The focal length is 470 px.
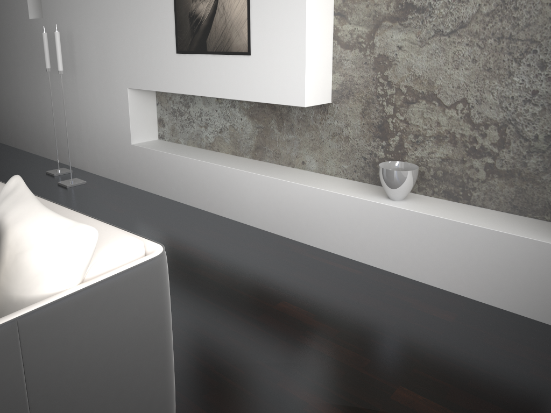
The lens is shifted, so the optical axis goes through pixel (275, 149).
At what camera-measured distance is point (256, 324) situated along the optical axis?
2151 mm

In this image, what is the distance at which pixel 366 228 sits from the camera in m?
2.69

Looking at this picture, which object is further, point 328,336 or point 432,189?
point 432,189

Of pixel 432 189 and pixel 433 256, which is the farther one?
pixel 432 189

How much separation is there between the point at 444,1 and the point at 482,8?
0.20 m

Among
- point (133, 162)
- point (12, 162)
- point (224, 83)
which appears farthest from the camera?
point (12, 162)

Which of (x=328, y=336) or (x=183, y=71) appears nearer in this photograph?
(x=328, y=336)

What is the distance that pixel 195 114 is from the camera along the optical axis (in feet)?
12.8

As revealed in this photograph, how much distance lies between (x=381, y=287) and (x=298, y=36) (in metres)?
1.48

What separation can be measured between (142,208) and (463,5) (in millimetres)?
2618

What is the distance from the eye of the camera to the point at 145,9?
3.65 m

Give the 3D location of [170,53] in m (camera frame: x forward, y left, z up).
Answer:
(3.54, 0.78, 0.72)

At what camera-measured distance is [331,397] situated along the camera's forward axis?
1712 millimetres

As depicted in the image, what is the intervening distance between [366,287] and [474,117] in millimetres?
1055

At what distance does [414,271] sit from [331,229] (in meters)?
0.54

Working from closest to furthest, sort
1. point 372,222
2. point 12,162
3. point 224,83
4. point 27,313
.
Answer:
point 27,313, point 372,222, point 224,83, point 12,162

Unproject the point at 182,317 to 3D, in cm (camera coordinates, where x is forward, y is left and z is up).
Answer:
(221, 43, -78)

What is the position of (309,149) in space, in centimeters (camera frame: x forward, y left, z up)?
(321, -23, 0)

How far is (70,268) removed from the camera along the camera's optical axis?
117 centimetres

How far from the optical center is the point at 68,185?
416cm

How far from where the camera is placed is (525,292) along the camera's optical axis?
2192mm

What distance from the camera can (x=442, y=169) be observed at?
8.65ft

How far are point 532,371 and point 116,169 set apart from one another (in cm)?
355
